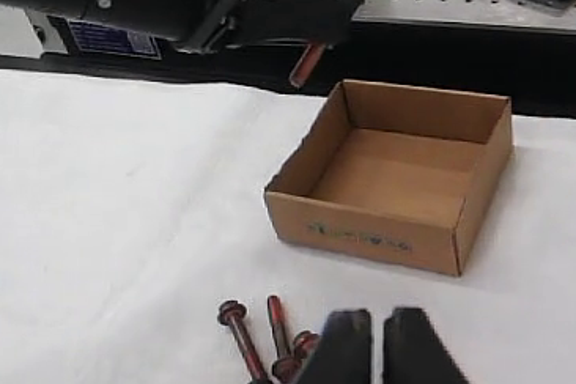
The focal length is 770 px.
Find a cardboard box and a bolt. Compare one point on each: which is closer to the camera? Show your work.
Cardboard box: at (389, 180), depth ~ 62.0 cm
Bolt: at (232, 317), depth ~ 52.9 cm
Compare the depths: 52.9 < 62.0
Closer: bolt
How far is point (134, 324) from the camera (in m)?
0.551
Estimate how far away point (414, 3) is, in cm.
71.7
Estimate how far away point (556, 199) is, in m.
0.578
